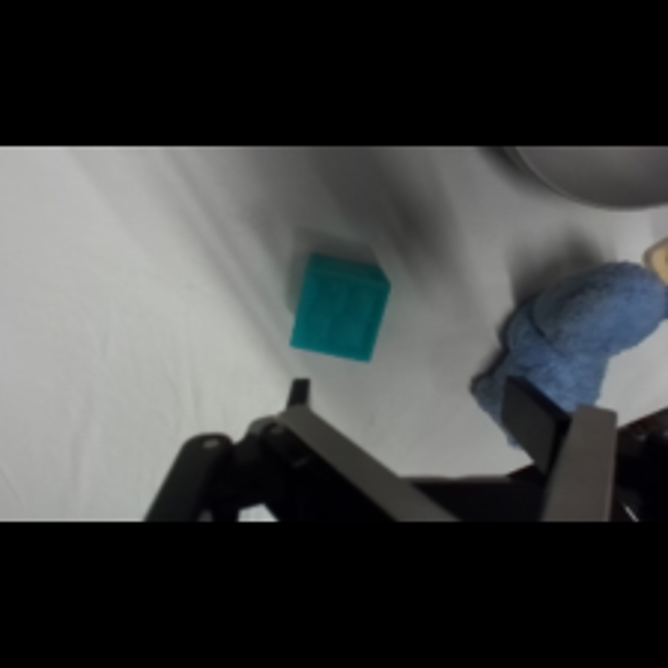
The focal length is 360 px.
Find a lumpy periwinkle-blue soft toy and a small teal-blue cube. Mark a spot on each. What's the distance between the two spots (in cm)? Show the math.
Lumpy periwinkle-blue soft toy: at (583, 335), depth ~ 22.9 cm
Small teal-blue cube: at (341, 305), depth ~ 23.6 cm
Gap across the image ~ 15.4 cm
Depth gap = 23.6 - 22.9 = 0.7 cm
Straight-line distance = sqrt(gap across the image**2 + depth gap**2) = sqrt(15.4**2 + 0.7**2) = 15.4 cm
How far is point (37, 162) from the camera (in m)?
0.243
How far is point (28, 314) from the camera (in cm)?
28.2
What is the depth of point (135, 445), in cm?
32.7
